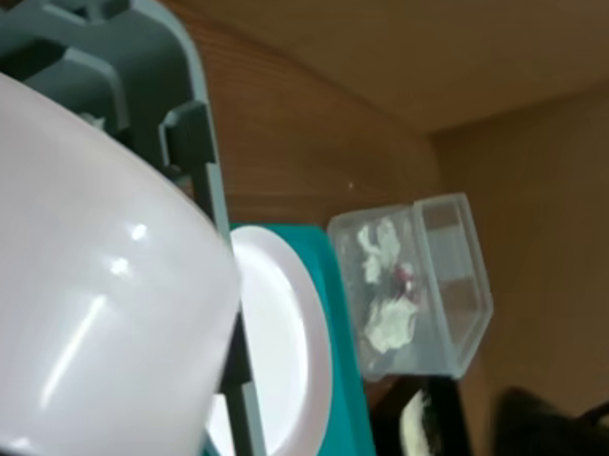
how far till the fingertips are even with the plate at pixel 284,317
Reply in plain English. Around 29 cm to go.
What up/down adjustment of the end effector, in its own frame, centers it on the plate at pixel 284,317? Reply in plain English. Move the gripper 19 cm down.
